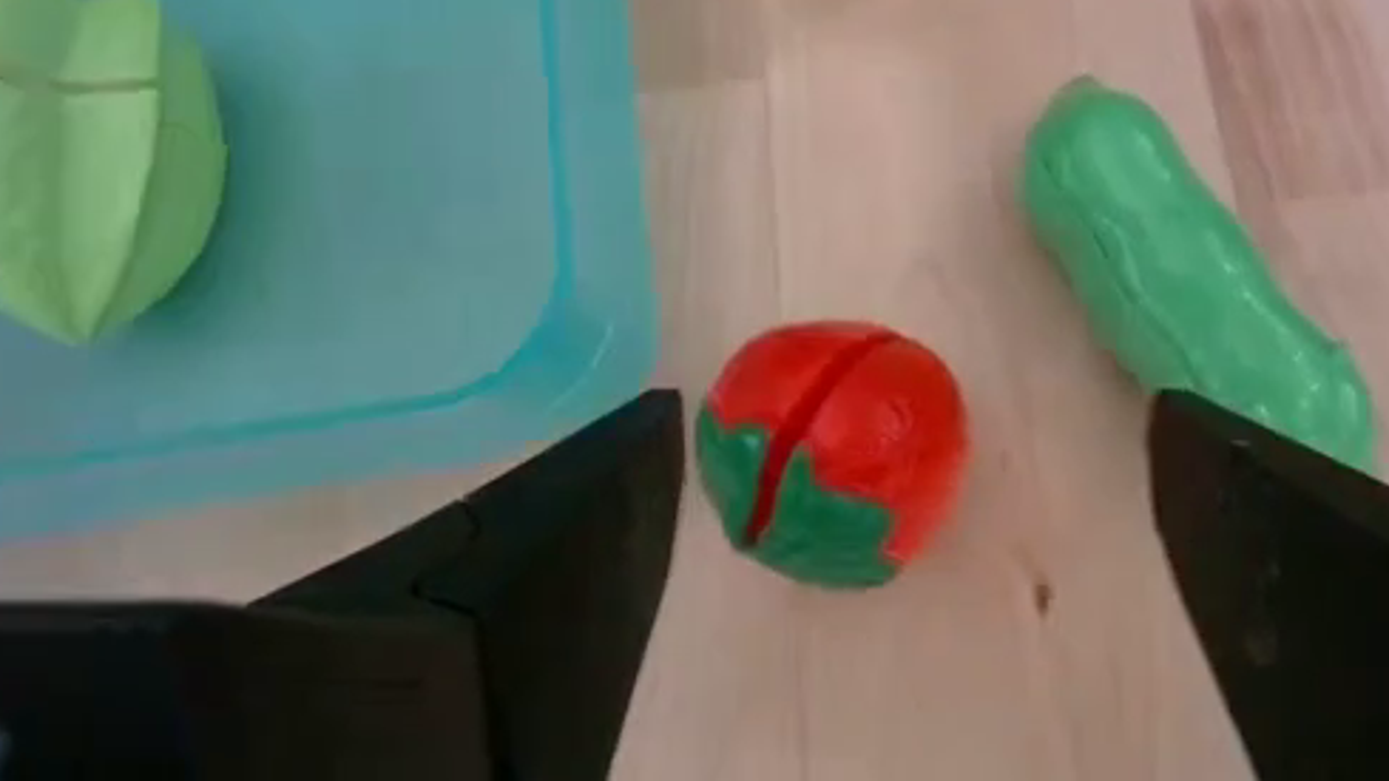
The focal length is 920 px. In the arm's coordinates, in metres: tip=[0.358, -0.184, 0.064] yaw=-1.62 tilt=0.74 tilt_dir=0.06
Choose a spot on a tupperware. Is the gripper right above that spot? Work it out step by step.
Tupperware: pixel (572, 186)
Spot straight below the gripper: (917, 486)
Error right in the image ≈ -0.074 m
Error up in the image ≈ 0.070 m
Image right, in the arm's axes = (cos(yaw), sin(yaw)) = (cos(-1.62), sin(-1.62)) = (-0.049, -0.999)
Image up, in the arm's axes = (-sin(yaw), cos(yaw)) = (0.999, -0.049)
Move = error right × image right + error up × image up = -0.074 × (-0.049, -0.999) + 0.070 × (0.999, -0.049) = (0.074, 0.070) m
New position = tip + move = (0.358, -0.184) + (0.074, 0.070) = (0.432, -0.114) m
Length of the move = √(0.074² + 0.070²) = 0.102 m
Lined up (within 0.02 m)? 0.102 ≥ 0.02, so no
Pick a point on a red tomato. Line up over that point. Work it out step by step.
Red tomato: pixel (828, 450)
Spot straight below the gripper: (917, 486)
Error right in the image ≈ -0.013 m
Error up in the image ≈ 0.004 m
Image right, in the arm's axes = (cos(yaw), sin(yaw)) = (cos(-1.62), sin(-1.62)) = (-0.049, -0.999)
Image up, in the arm's axes = (-sin(yaw), cos(yaw)) = (0.999, -0.049)
Move = error right × image right + error up × image up = -0.013 × (-0.049, -0.999) + 0.004 × (0.999, -0.049) = (0.005, 0.013) m
New position = tip + move = (0.358, -0.184) + (0.005, 0.013) = (0.363, -0.171) m
Length of the move = √(0.005² + 0.013²) = 0.014 m
Already lined up (within 0.02 m)? 0.014 < 0.02, so yes
